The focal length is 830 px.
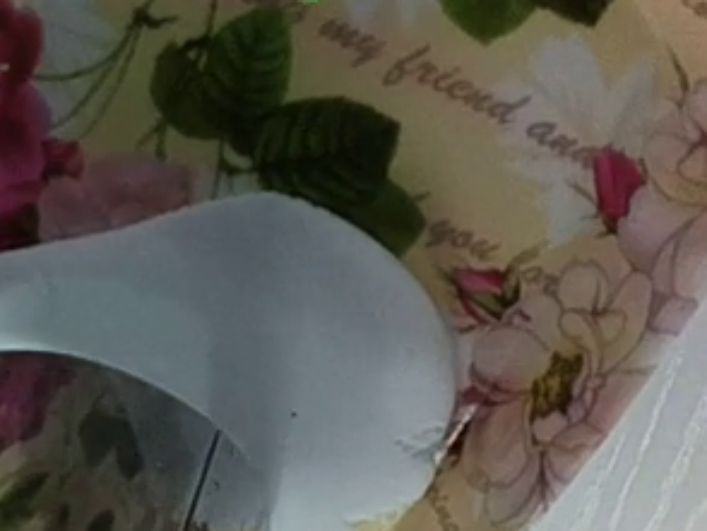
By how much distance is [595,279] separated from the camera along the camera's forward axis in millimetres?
97

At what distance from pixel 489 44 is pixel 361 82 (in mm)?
15

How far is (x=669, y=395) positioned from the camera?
110 millimetres

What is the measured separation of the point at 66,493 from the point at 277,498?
36mm

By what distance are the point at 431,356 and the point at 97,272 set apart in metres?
0.04

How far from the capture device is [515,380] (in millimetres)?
107

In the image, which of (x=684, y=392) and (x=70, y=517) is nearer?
(x=70, y=517)

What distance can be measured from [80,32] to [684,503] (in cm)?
10.9

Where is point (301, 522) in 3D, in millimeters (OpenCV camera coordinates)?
(-7, 37, 117)

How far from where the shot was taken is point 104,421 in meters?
0.10

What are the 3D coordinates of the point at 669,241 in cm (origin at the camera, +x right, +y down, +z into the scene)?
(3.5, -0.3, 8.8)

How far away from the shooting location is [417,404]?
0.354ft

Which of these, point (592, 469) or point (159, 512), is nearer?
point (159, 512)

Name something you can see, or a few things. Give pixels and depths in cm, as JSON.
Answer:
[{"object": "dough", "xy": [227, 308], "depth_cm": 10.4}]

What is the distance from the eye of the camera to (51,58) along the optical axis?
9.5cm

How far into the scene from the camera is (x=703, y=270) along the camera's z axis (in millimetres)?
84

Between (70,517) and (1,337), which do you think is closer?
(70,517)

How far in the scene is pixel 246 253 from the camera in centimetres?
10.2
